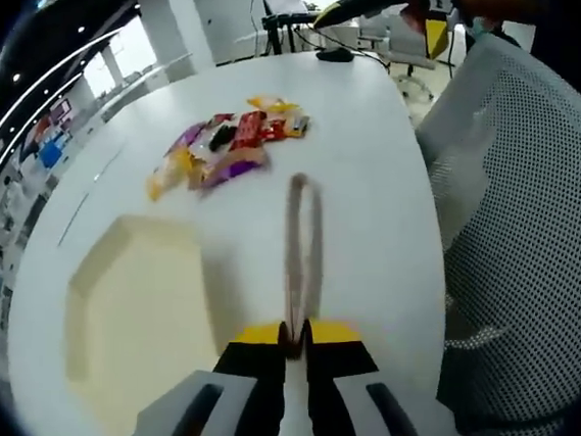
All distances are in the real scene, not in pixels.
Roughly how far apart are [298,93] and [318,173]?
208 mm

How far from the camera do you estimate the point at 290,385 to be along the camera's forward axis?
0.331 ft

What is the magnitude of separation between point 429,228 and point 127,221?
0.274 metres

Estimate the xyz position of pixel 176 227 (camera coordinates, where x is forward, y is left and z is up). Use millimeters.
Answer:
(161, 95, -7)

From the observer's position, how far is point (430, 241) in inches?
5.48

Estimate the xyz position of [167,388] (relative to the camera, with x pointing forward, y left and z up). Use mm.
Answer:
(99, 89, -121)

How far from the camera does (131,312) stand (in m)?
0.139

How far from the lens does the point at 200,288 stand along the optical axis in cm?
14.4

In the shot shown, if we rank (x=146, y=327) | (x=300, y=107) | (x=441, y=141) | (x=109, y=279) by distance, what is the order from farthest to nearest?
(x=300, y=107) → (x=441, y=141) → (x=109, y=279) → (x=146, y=327)

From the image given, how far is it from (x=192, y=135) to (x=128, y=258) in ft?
0.623

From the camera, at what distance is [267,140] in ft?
0.805

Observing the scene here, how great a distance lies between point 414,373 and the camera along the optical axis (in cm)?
9.0

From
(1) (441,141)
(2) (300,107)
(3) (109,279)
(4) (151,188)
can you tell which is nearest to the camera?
(3) (109,279)

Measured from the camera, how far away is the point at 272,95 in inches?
13.12

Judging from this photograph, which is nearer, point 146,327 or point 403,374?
point 403,374

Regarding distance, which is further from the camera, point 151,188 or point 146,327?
point 151,188

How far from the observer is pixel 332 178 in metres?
0.191

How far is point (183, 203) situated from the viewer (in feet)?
0.684

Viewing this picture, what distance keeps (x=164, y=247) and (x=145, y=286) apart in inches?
1.60

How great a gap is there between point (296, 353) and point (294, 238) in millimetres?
83

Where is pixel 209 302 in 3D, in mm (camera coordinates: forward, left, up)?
(141, 59, -61)

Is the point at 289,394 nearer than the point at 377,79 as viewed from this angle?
Yes

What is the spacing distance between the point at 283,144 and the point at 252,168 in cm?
4.8
